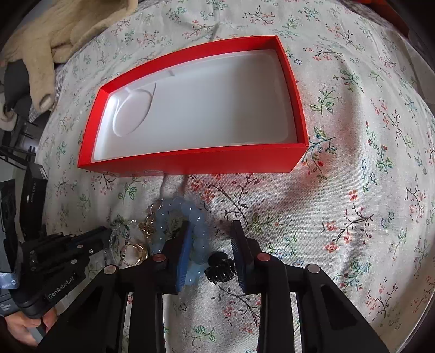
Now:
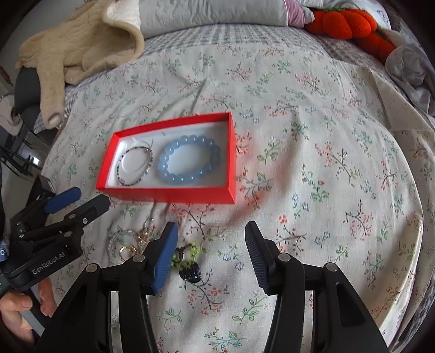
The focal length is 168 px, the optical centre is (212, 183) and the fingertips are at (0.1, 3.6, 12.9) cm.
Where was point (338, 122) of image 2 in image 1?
[384, 79]
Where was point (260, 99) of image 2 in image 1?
[294, 41]
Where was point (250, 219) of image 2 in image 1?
[315, 196]
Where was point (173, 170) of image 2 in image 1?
[191, 125]
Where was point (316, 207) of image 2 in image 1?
[382, 179]
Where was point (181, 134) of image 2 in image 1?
[199, 72]
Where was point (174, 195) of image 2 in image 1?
[194, 162]
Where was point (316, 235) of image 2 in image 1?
[382, 216]
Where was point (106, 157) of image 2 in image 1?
[90, 120]
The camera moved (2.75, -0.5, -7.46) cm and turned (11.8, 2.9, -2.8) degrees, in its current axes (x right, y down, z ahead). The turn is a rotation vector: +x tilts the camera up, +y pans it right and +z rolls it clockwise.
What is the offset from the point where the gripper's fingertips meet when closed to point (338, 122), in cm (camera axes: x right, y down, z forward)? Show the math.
Match in image 1: (384, 79)
Lens distortion: too large to triangulate
Depth ≈ 20.5 cm
Right of the camera ≈ 20.7 cm
Down from the camera ≈ -10.1 cm
From the fingertips = (right, down, depth) − fingertips = (20.7, -10.1, 20.5) − (0.1, 3.6, 12.9) = (20.6, -13.7, 7.6) cm
Between the fingers? no
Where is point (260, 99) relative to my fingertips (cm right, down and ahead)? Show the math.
Match in image 1: (294, 41)
Lens distortion: too large to triangulate
Depth ≈ 25.8 cm
Right of the camera ≈ 8.3 cm
Down from the camera ≈ -14.6 cm
From the fingertips = (right, down, depth) − fingertips = (8.3, -14.6, 25.8) − (0.1, 3.6, 12.9) = (8.2, -18.2, 12.9) cm
Between the fingers? no
